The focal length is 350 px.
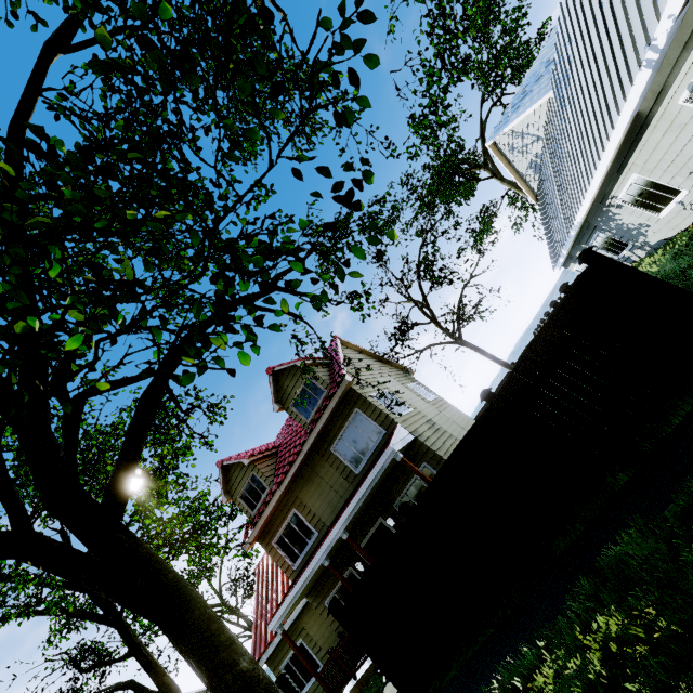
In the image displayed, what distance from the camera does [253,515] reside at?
14.8 m

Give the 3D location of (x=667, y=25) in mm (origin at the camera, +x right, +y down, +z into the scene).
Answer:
(4962, -4962, 5355)

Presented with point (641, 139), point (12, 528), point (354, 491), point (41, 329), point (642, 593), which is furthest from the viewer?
point (354, 491)

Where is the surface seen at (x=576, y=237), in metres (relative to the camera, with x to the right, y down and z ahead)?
(10.60, -5.01, 15.96)

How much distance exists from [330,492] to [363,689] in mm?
5561

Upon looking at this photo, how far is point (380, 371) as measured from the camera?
17.1 metres

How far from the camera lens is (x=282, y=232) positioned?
859cm

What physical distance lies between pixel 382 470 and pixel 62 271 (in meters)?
9.33

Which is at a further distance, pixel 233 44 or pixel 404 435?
pixel 404 435

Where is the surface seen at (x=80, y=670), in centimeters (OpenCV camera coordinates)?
(-1040, 1269, 1356)

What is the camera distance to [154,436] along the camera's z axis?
9.18 m

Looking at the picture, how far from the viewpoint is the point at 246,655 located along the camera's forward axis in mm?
4457

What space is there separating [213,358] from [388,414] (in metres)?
9.79

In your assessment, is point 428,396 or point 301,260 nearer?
point 301,260

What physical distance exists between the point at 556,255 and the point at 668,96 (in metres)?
13.1

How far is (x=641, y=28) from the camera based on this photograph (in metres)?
5.81

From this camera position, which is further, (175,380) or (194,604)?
(194,604)

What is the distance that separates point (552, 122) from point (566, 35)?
445 centimetres

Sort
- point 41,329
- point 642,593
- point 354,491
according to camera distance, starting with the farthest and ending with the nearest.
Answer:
1. point 354,491
2. point 642,593
3. point 41,329

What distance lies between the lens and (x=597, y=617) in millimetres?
3473

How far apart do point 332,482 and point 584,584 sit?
397 inches

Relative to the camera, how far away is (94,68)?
2.46m

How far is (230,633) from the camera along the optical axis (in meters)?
4.63
